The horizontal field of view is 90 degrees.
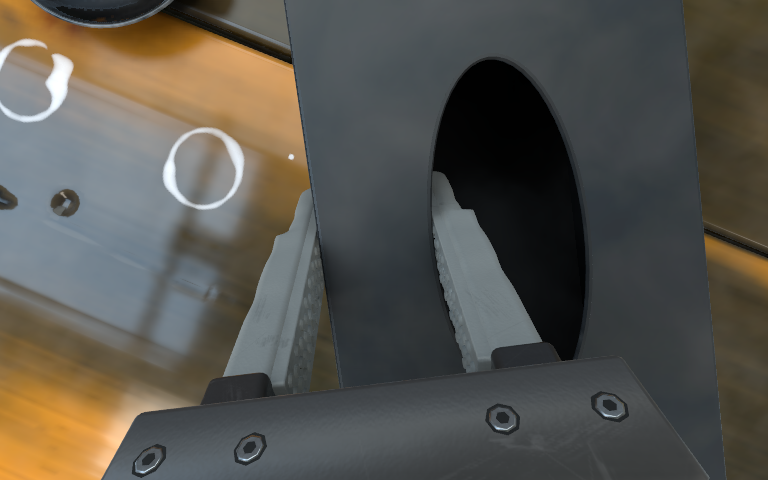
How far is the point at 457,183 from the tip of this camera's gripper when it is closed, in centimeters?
5.9

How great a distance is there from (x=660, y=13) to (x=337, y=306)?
5.48 inches

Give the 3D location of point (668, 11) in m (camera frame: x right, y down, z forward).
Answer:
(0.090, -0.072, 0.121)

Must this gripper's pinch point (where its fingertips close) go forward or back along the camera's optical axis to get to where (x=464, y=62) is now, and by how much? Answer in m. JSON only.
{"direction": "back", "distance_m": 0.044}

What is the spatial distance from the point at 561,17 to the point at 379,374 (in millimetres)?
130

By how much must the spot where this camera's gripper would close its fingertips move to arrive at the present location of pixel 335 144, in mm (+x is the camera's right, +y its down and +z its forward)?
(-12, -13, -42)

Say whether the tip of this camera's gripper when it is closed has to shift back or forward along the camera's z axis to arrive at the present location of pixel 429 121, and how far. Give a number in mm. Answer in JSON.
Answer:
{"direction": "back", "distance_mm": 43}

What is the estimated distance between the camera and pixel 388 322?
12.8cm

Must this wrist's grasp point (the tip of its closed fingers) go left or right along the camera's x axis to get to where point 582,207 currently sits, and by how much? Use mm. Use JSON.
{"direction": "right", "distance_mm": 69}

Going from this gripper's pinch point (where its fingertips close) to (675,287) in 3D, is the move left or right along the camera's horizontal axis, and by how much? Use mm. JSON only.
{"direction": "right", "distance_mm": 99}

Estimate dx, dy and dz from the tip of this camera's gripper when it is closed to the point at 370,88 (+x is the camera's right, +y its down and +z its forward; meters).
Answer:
(0.000, -0.030, -0.043)

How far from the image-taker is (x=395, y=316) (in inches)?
5.04

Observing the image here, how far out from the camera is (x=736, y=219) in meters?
0.328

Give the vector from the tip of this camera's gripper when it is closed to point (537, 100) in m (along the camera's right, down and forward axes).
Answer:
(0.085, -0.055, 0.034)

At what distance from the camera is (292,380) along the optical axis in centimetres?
8.2

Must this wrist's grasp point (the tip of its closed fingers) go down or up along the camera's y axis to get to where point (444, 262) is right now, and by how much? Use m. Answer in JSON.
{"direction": "down", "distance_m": 0.025}

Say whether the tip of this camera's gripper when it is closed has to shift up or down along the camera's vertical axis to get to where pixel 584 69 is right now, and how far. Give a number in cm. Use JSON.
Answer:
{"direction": "up", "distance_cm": 3.6}

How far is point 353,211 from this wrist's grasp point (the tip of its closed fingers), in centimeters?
4.2

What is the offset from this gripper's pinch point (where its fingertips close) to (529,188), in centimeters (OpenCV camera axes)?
(8.2, -0.9, 3.7)

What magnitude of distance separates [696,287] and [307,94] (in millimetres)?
142
